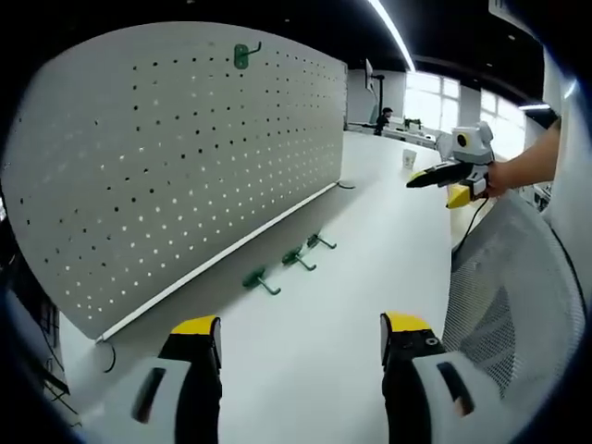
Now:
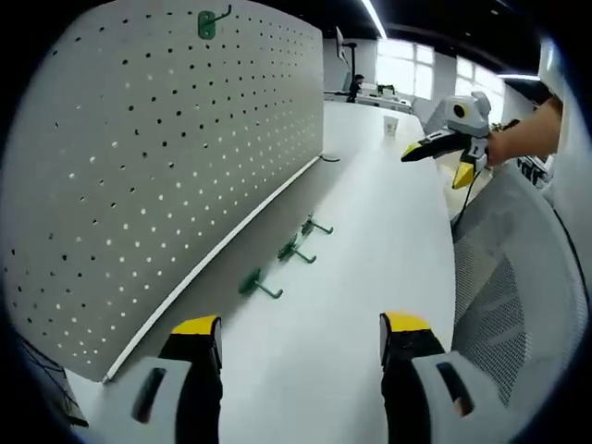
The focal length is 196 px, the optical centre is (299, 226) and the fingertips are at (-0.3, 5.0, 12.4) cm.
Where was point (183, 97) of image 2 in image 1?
[211, 117]
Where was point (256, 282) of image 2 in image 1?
[259, 279]
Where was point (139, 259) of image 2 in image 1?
[147, 249]
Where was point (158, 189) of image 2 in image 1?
[173, 193]
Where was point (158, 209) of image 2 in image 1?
[171, 210]
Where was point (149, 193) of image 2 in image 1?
[165, 195]
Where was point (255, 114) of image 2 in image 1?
[278, 137]
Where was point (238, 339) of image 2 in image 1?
[237, 326]
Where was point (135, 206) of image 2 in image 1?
[151, 204]
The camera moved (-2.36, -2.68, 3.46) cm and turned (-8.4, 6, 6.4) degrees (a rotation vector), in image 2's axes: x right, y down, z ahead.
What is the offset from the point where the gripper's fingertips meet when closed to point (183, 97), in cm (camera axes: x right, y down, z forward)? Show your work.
In image 1: (211, 117)
Lens distortion: too large to triangulate
Estimated depth ≈ 14.8 cm
Right of the camera ≈ -12.4 cm
Down from the camera ≈ -13.8 cm
Offset = (right, down, depth) − fingertips = (-12.4, -13.8, 14.8) − (-0.3, 5.0, 12.4) = (-12.1, -18.8, 2.4) cm
Between the fingers? no
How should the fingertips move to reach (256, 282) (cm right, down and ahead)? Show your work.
In image 1: (259, 279)
Lens distortion: small
With the camera's turn undone = (259, 279) rotated by (8.4, -6, -6.4) degrees = (243, 255)
Disparity in y = 255 − 282 = -27 px
Pixels from centre = 255 − 226 = 29 px
Depth = (focal length × move down − pixels from centre × move ahead) / disparity = (196 × (-2.68) − 29 × 3.46) / (-27) = (-525.28 − 100.34) / (-27) = -625.62 / (-27) = 23.2 cm
Right of the camera ≈ -5.3 cm
Down from the camera ≈ 7.0 cm
Offset = (right, down, depth) − fingertips = (-5.3, 7.0, 23.2) − (-0.3, 5.0, 12.4) = (-5.0, 2.0, 10.8) cm
Between the fingers? no
